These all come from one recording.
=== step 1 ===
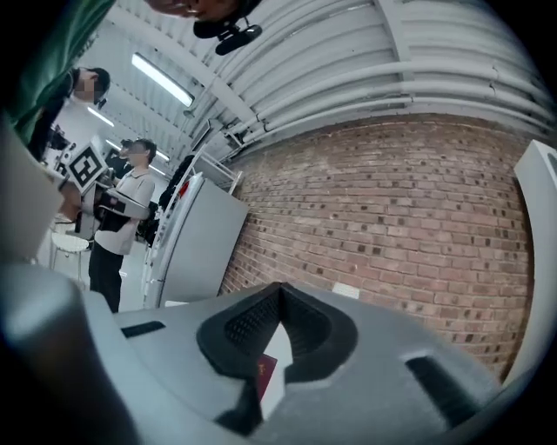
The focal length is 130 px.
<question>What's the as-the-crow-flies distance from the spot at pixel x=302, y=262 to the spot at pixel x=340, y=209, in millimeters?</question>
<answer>423 mm</answer>
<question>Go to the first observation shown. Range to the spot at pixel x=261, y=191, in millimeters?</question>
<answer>1385 mm</answer>
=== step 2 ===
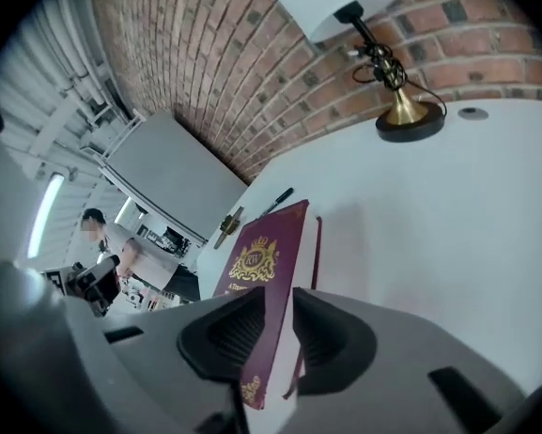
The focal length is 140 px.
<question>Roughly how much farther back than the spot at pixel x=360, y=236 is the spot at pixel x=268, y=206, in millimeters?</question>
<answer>220 mm</answer>
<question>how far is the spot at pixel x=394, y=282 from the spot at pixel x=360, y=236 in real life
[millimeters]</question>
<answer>65 mm</answer>
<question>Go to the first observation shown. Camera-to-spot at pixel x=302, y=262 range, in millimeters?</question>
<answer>799 mm</answer>
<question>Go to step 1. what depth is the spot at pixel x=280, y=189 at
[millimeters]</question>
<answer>1213 mm</answer>
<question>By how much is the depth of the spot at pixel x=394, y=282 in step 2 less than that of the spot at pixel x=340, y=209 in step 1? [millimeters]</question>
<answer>695 mm</answer>
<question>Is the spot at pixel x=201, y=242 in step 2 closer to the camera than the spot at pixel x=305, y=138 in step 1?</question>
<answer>yes</answer>
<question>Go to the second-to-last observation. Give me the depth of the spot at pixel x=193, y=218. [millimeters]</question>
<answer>870 mm</answer>
